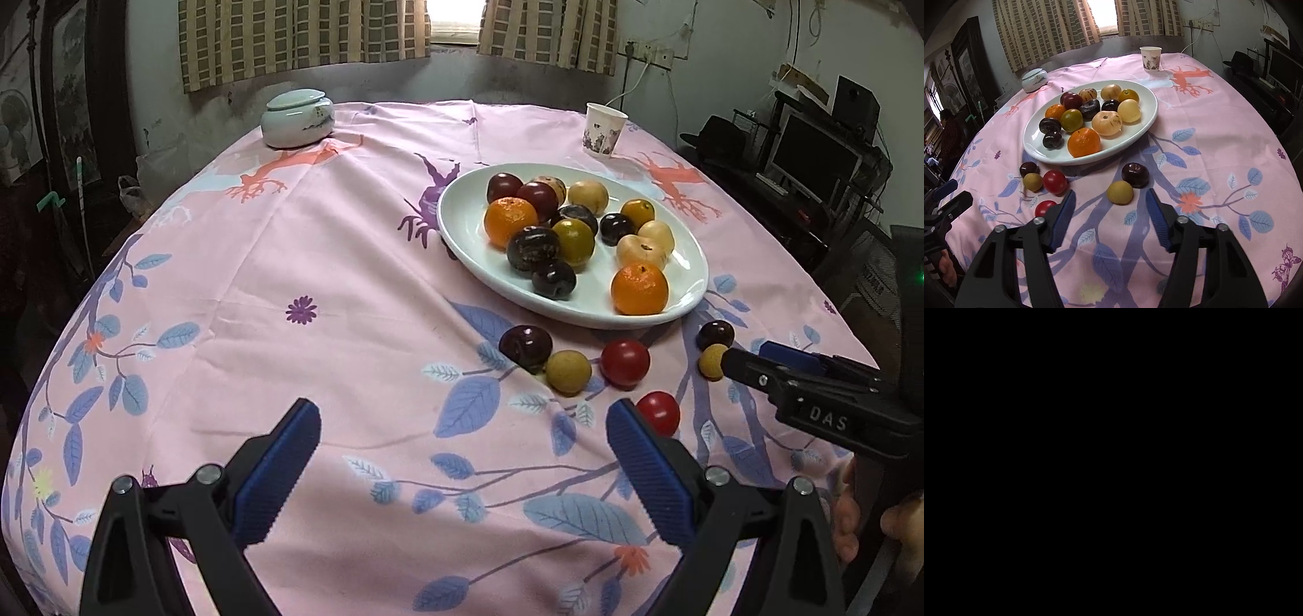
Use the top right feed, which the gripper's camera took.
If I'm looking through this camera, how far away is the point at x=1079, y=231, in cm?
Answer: around 14.3 cm
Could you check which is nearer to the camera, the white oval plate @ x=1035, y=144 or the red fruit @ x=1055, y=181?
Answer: the red fruit
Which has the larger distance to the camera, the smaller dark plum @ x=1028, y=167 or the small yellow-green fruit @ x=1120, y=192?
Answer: the smaller dark plum
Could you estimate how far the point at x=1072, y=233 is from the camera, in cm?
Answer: around 14.1 cm
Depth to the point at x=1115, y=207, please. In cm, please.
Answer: around 15.5 cm
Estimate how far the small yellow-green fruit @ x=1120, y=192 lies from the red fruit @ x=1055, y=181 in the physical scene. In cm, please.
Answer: around 8.0 cm
